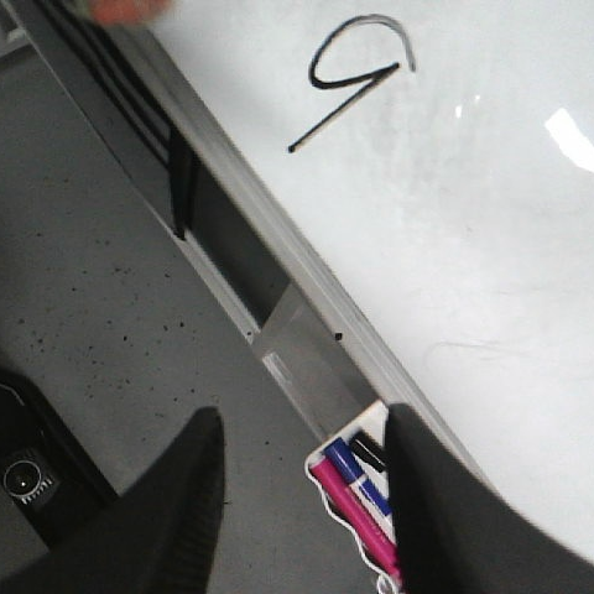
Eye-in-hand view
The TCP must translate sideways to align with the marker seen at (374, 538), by five centimetres to the right.
